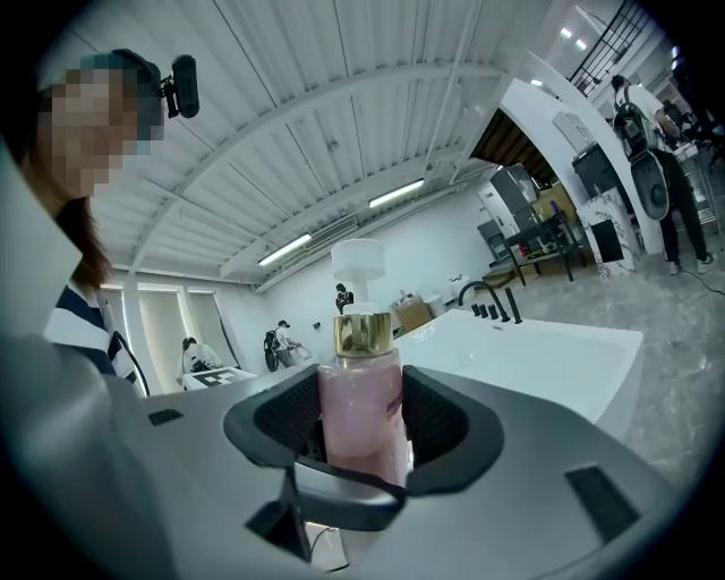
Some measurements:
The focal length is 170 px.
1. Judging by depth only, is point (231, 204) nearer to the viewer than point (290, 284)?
Yep
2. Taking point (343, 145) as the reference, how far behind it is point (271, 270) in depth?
Approx. 2.32 m
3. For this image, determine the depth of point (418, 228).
Approx. 4.01 m
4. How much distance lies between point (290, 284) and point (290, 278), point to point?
Approx. 0.18 m
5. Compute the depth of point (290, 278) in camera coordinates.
Approx. 4.24 m
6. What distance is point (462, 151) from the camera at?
Approx. 2.45 m
